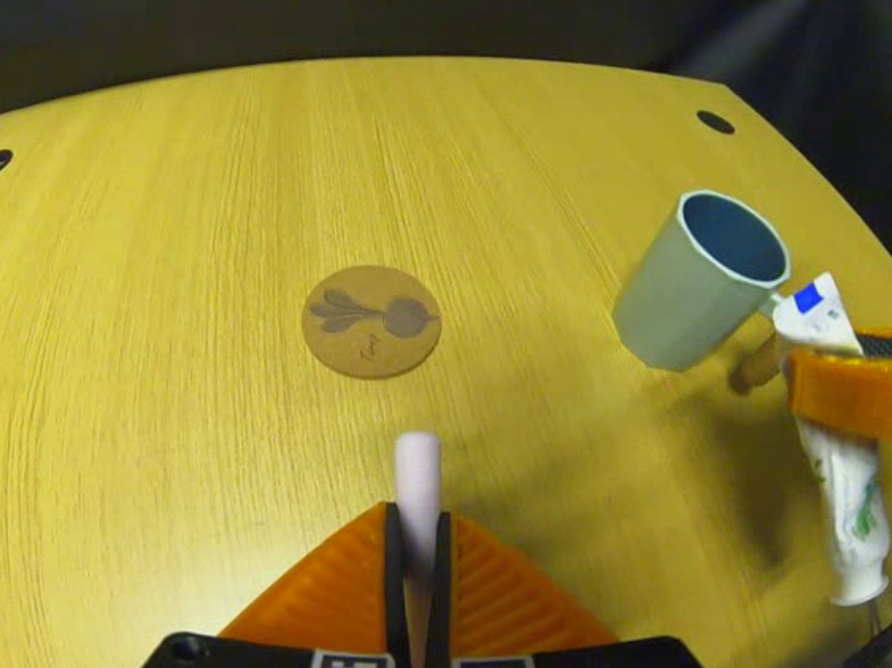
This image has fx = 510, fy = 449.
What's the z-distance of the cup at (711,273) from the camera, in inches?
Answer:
7.5 inches.
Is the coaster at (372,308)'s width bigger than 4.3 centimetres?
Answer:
Yes.
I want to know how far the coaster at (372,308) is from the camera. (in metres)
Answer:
0.250 metres.
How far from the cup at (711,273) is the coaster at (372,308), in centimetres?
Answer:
16.0 centimetres.
